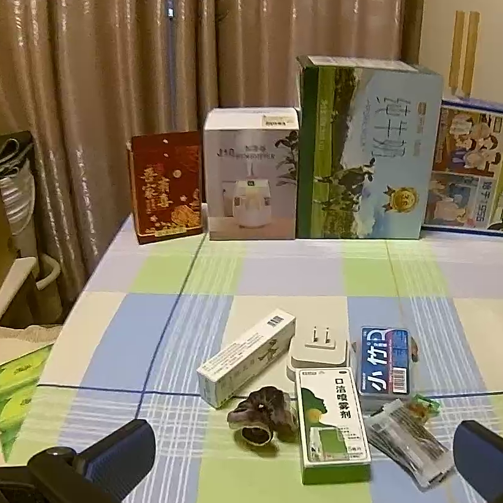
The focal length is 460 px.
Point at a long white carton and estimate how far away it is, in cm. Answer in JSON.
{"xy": [243, 357], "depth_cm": 43.4}
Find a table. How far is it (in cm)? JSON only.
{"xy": [256, 281], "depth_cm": 60.6}
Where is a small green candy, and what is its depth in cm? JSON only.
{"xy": [425, 406], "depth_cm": 43.0}
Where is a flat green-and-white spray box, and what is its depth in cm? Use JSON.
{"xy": [333, 424], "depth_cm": 38.3}
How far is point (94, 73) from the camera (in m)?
1.262
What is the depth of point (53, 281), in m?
1.476
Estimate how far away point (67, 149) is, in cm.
139.3
